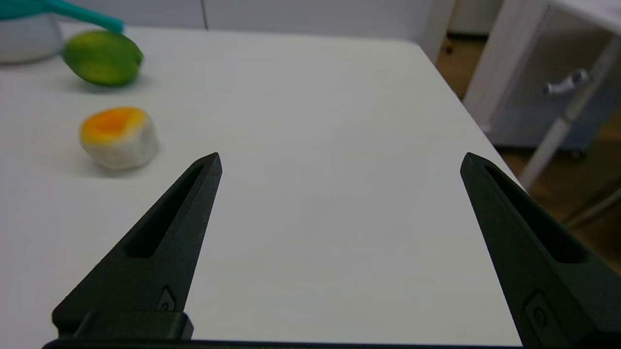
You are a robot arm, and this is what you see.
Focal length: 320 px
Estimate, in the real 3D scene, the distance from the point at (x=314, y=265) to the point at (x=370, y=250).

4.5 cm.

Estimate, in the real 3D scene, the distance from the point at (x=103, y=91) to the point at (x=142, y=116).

16.1 cm.

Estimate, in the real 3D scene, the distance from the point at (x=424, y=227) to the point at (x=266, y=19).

49.5 cm.

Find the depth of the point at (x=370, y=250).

23.6 cm.

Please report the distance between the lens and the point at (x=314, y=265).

22.2 cm.

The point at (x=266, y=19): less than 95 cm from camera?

Yes.

